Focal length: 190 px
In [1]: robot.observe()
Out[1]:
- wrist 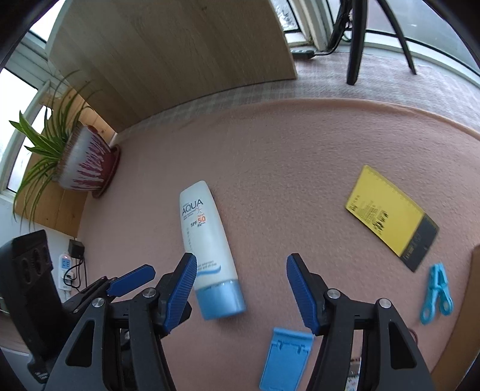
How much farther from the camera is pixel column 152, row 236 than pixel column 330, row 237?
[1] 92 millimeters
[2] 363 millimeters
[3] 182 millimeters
[1] 92 millimeters
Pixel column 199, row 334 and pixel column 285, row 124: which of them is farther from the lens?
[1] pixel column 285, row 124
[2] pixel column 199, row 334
[1] pixel column 285, row 124
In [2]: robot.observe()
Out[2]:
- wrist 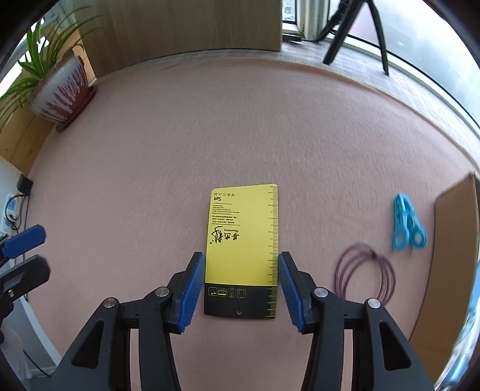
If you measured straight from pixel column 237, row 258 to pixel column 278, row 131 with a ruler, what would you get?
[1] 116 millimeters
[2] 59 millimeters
[1] 116 millimeters
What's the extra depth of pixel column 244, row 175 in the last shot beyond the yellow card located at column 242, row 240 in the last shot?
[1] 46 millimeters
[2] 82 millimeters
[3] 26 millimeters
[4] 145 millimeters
[3] 26 millimeters
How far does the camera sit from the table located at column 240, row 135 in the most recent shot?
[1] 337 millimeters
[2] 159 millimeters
[2] 159 millimeters
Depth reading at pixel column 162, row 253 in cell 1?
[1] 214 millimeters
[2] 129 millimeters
[1] 214 millimeters
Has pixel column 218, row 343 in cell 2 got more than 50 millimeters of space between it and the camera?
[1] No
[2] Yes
[2] Yes
